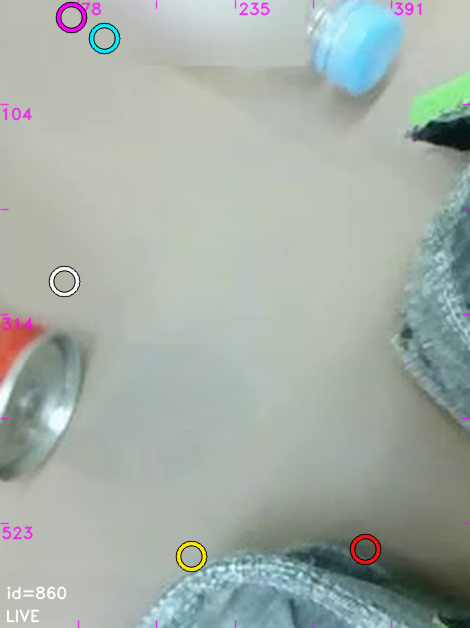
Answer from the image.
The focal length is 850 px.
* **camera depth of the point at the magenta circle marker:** 33.6 cm
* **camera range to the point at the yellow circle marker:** 28.1 cm
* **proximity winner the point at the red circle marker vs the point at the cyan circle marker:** the point at the red circle marker
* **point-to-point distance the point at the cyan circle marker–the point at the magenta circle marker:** 1.9 cm
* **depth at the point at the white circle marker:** 30.9 cm
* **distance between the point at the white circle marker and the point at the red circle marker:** 14.4 cm
